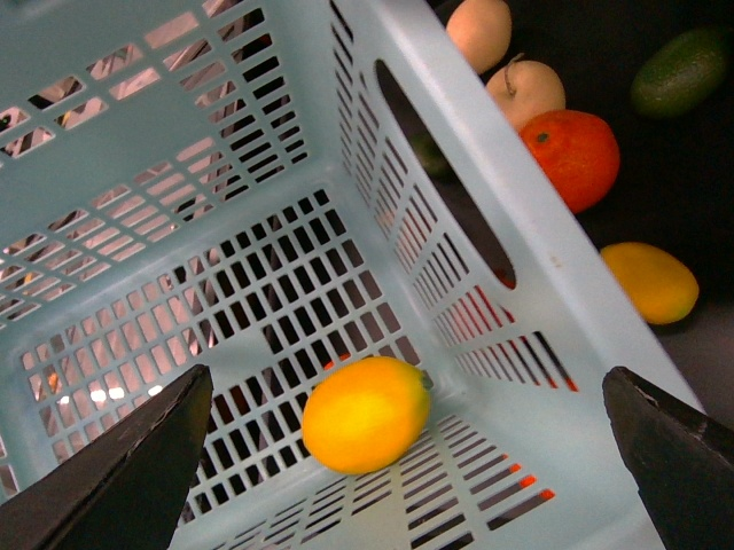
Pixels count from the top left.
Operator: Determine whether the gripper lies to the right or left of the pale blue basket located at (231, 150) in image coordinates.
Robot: Right.
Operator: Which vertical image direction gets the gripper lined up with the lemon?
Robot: Down.
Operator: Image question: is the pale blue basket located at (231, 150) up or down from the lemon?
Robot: Up.
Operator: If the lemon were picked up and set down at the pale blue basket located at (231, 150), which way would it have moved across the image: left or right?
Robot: Left.
